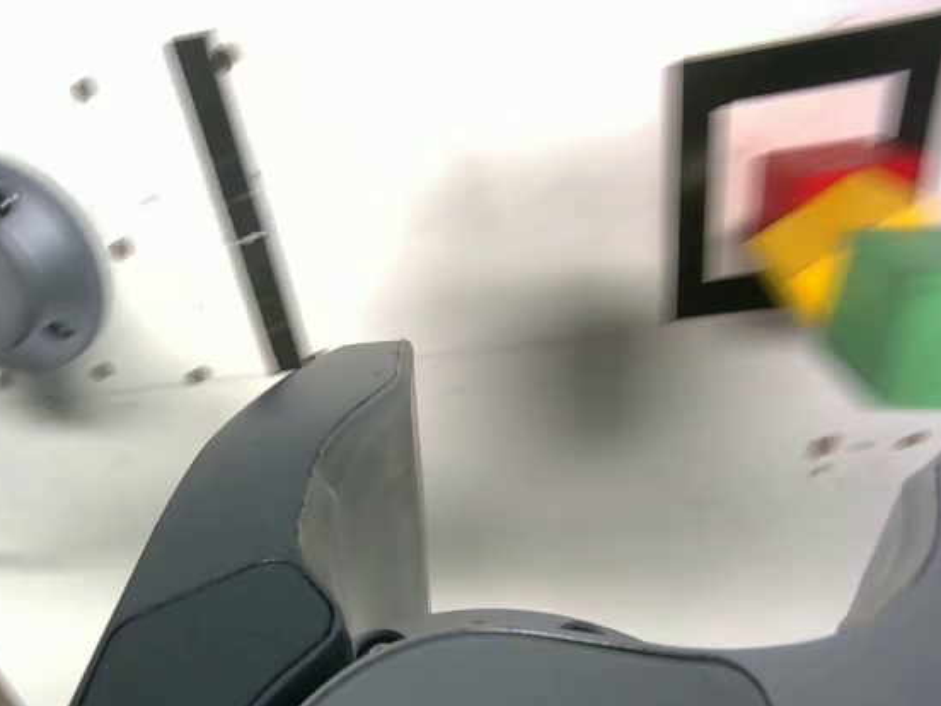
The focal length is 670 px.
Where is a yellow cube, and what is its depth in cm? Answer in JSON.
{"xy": [803, 248], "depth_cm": 21.5}
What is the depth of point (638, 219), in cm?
27.8
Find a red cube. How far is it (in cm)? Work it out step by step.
Position in the image: (795, 174)
Opposite edges: (761, 192), (907, 149)
Apparent span = √((907 − 761)² + (192 − 149)²) = 152 px
Real span ≈ 5.7 cm
Distance = focal length × real span ÷ apparent span = 670 × 5.7 ÷ 152 = 25.1 cm
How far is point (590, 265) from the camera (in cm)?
29.0
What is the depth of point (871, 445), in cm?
32.4
